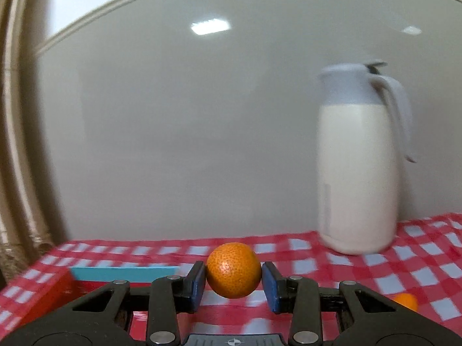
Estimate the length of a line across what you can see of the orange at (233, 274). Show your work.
Actual span ≈ 3.2 cm
Edges: (233, 242), (233, 298)
Span in pixels = 298 - 242 = 56 px
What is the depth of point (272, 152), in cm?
42.0
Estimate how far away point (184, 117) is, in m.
0.422
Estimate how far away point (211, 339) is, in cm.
6.1
